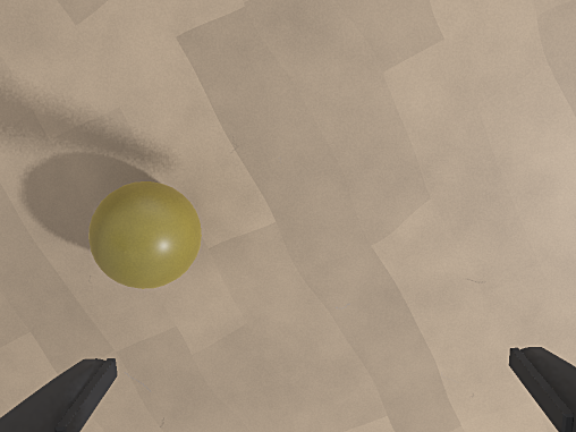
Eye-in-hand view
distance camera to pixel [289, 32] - 21.4 cm
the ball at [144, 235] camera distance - 19.6 cm
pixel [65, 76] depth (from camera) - 22.5 cm
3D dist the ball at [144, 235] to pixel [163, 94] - 6.8 cm
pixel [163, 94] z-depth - 22.4 cm
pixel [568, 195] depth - 22.5 cm
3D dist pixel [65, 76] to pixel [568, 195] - 23.3 cm
